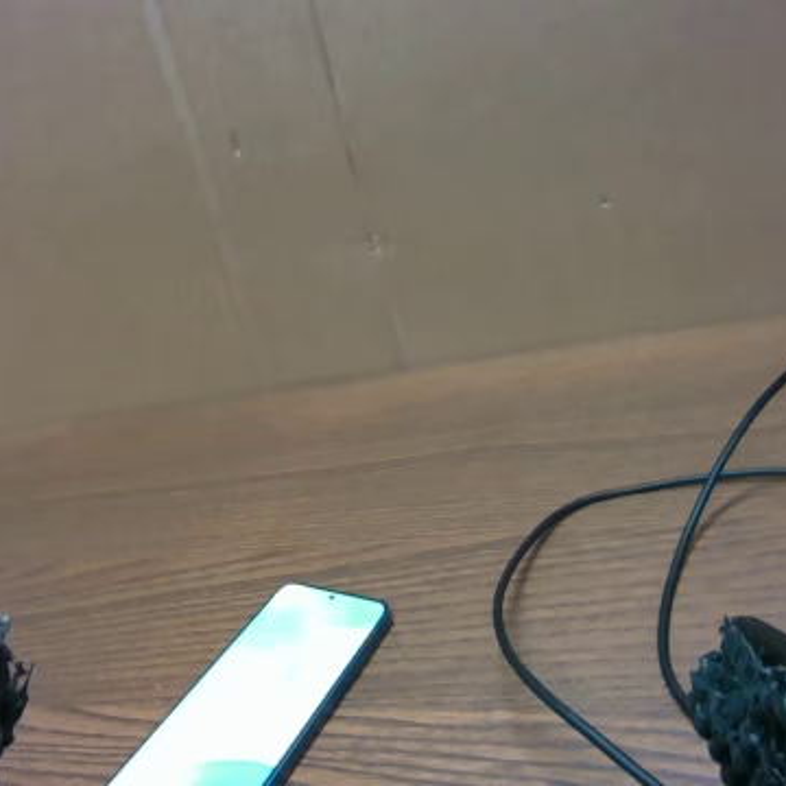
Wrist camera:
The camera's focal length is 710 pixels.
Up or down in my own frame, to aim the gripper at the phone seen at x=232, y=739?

Move the gripper down.

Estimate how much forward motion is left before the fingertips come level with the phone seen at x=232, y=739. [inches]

About 5.9 inches along the axis.

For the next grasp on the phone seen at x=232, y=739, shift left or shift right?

It's left for the phone seen at x=232, y=739.

